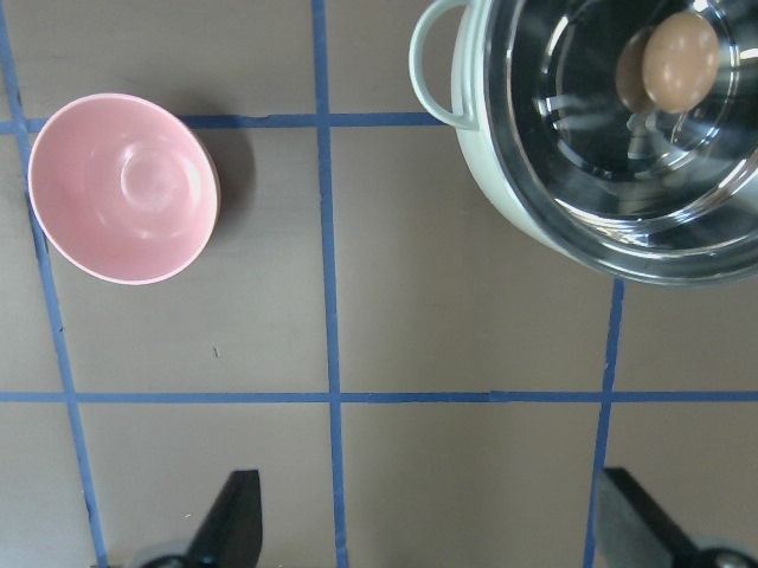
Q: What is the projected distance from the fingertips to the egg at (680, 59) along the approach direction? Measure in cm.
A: 18.7 cm
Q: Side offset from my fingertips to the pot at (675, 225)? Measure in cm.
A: Right: 17.6 cm
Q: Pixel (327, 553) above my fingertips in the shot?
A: No
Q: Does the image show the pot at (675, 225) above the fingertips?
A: Yes
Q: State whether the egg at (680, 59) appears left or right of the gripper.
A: Right
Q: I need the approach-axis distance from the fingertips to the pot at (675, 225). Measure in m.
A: 0.200 m
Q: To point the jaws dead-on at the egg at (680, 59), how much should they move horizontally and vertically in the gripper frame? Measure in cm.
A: Right: 16.7 cm, up: 17.5 cm
